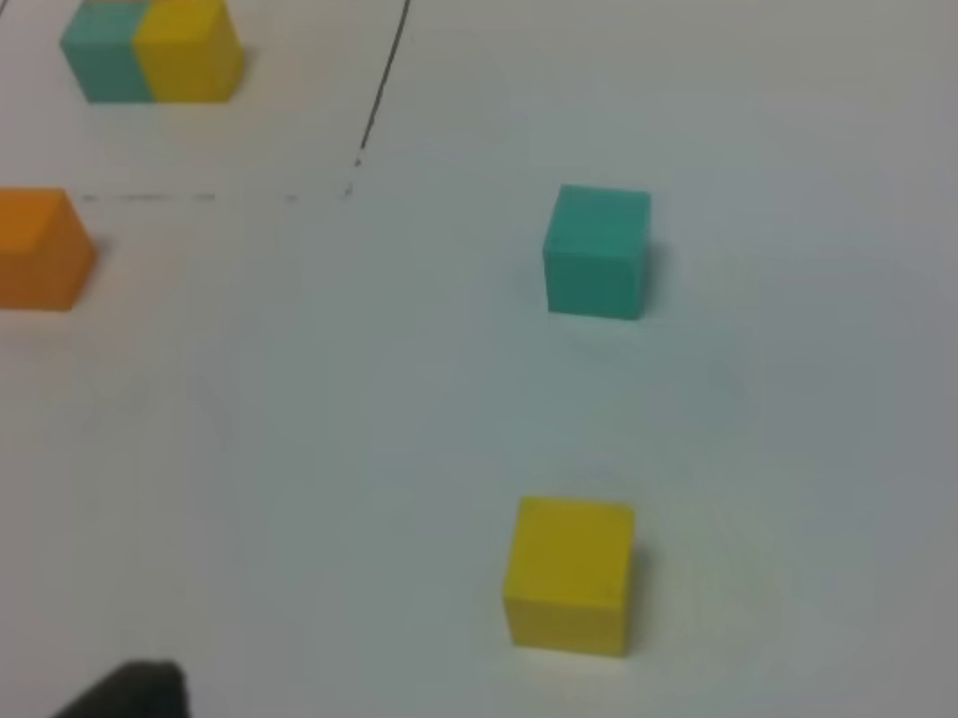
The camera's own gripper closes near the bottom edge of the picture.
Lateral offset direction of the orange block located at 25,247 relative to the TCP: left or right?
Left.
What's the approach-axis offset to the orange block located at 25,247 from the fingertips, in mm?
Around 331 mm.
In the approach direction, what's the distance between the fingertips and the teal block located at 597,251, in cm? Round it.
Around 30 cm.
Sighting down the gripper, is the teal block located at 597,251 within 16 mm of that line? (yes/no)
No.
